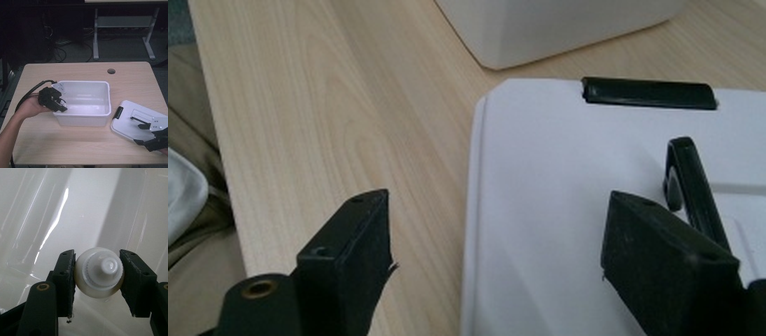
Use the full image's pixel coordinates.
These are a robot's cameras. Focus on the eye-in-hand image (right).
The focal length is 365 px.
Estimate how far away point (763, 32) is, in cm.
26.0
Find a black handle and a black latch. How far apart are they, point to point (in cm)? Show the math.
Black handle: at (696, 191), depth ≈ 13.0 cm
Black latch: at (648, 92), depth ≈ 18.5 cm
Gap in the image plane ≈ 5.1 cm
Depth gap = 18.5 - 13.0 = 5.5 cm
Total distance = sqrt(gap in the image plane^2 + depth gap^2) = sqrt(5.1^2 + 5.5^2) = 7.5 cm
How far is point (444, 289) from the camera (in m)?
0.164
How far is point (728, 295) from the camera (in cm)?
6.9
